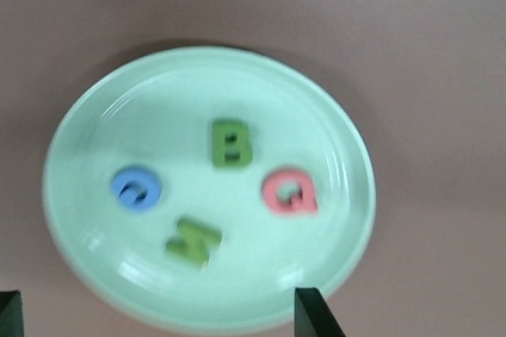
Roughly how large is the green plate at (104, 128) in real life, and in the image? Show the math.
Physical size: about 19.7 cm
Edge pixels: (43, 191), (375, 191)
Apparent size = 375 - 43 = 332 px
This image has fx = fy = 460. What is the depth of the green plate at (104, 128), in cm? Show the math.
Depth = focal length * physical size / apparent size = 460 * 19.7 / 332 = 27.3 cm
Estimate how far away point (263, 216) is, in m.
0.30
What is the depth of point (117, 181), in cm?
29.8
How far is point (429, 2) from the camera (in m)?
0.24
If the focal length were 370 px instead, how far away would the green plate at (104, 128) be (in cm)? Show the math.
Depth = focal length * physical size / apparent size = 370 * 19.7 / 332 = 22.0 cm
